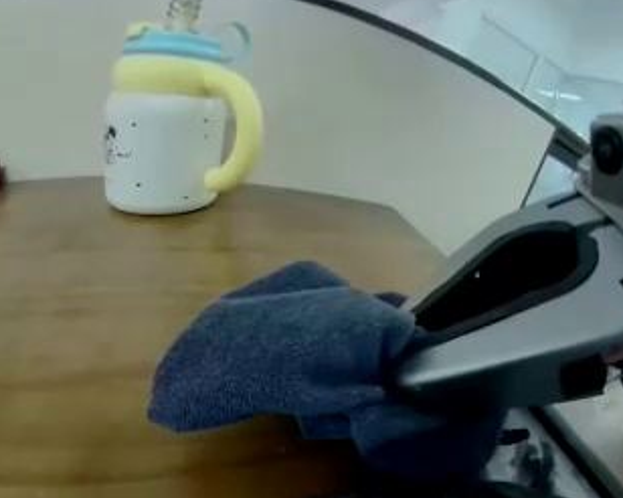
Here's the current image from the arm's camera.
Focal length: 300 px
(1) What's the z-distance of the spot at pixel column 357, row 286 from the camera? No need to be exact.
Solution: Maybe 24 cm.
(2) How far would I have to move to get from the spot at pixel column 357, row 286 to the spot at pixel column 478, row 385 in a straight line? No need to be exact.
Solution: 16 cm or so.
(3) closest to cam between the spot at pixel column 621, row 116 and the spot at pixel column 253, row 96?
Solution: The spot at pixel column 621, row 116 is closer.
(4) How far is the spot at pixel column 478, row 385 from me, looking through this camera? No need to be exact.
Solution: Maybe 8 cm.
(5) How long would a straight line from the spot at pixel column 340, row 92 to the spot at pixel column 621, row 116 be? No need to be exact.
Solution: Best guess: 39 cm.
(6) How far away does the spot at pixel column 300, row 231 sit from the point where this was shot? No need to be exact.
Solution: 33 cm.
